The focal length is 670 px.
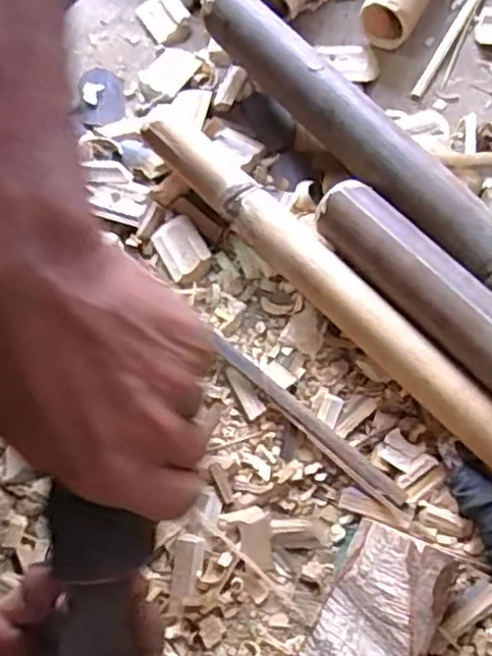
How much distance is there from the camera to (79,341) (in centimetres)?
26.7

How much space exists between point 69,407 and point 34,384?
1.5 centimetres

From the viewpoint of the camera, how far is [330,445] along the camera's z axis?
49.2 cm

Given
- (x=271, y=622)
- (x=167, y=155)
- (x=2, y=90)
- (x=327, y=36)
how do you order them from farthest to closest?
(x=327, y=36) > (x=167, y=155) > (x=271, y=622) > (x=2, y=90)

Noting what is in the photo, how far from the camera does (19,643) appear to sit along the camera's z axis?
0.344 metres

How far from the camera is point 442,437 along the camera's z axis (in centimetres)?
47.2

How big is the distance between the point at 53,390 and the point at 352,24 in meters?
0.542

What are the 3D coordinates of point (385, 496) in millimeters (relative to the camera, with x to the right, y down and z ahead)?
(101, 121, 470)

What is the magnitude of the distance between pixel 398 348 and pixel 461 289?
6.2cm

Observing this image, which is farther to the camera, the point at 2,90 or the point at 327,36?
the point at 327,36

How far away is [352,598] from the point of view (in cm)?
41.1

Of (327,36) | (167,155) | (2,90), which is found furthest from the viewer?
(327,36)

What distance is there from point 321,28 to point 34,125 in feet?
1.598

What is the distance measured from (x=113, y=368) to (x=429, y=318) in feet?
0.896

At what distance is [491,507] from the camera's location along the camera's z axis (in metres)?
0.440

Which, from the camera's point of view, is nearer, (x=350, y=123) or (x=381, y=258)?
(x=381, y=258)

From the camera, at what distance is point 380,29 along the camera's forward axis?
646 mm

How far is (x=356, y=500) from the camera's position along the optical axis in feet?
1.548

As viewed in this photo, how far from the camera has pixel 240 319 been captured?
55.8cm

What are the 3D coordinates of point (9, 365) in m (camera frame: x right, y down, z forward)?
(-0.082, 0.013, 0.259)

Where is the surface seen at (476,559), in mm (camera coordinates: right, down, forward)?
(161, 162, 447)

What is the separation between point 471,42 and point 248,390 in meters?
0.408
